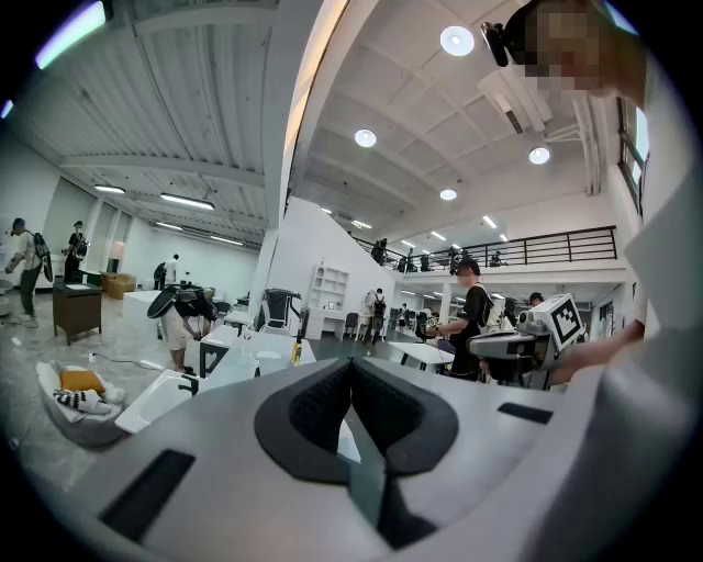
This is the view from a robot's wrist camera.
Tell me how far into the scene the surface at (315, 150) sits, measured from the camera. [metres]
Answer:
4.9 m, roughly.
What's the spatial distance between the surface at (356, 221) and the surface at (315, 150) (metres)?
Answer:
My estimate is 4.3 m.
Let me check the distance from the surface at (243, 220) to the surface at (471, 176). [metres]
Answer:
Somewhere around 7.3 m.
